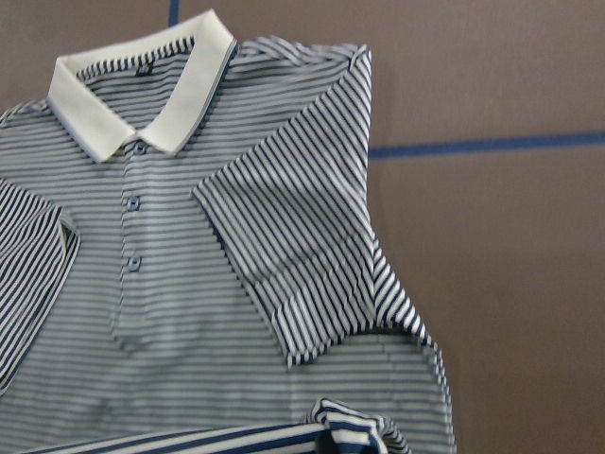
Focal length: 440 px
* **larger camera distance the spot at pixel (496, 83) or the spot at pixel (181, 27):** spot at pixel (181, 27)
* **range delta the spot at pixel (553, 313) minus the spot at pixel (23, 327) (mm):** -76
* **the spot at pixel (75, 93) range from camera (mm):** 408
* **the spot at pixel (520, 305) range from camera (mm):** 302
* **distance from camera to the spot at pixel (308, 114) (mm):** 355
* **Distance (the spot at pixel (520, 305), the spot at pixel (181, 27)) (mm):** 369
